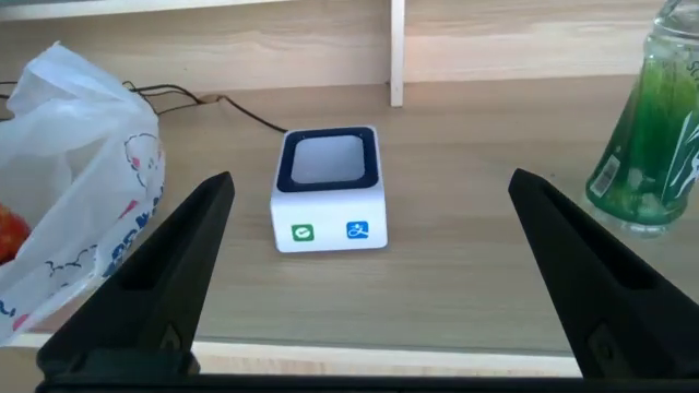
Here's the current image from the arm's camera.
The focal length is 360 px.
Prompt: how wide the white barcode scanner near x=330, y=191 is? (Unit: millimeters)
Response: 91 millimeters

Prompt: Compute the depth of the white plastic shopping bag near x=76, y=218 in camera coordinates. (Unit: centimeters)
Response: 29 centimeters

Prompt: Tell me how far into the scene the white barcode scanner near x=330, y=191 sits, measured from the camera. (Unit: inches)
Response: 11 inches

